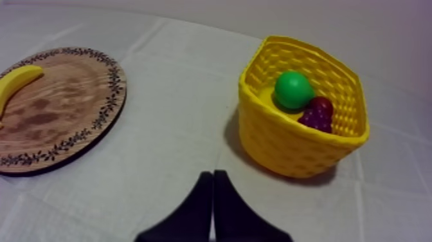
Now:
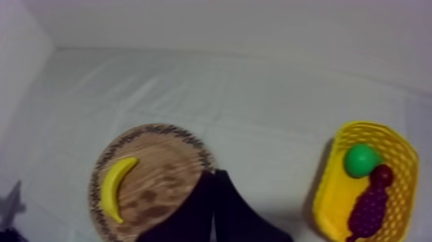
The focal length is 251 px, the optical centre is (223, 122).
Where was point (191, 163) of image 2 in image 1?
[97, 77]
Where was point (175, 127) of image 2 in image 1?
[92, 50]
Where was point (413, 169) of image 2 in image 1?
[355, 92]
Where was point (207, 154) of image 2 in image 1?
[118, 70]
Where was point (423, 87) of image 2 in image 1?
[354, 64]
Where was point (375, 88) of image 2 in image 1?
hidden
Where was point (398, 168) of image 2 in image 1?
[337, 101]
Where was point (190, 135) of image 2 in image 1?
[105, 56]
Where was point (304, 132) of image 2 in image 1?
[227, 70]
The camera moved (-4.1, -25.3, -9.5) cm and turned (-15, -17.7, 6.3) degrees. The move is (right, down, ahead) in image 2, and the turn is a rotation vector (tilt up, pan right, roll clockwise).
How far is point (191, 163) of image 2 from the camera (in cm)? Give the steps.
Same point in image 1: (97, 77)
Lens distortion: too large to triangulate
Depth ≈ 50.7 cm
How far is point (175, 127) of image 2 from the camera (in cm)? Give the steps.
Same point in image 1: (92, 50)
Lens distortion: too large to triangulate
Depth ≈ 54.9 cm
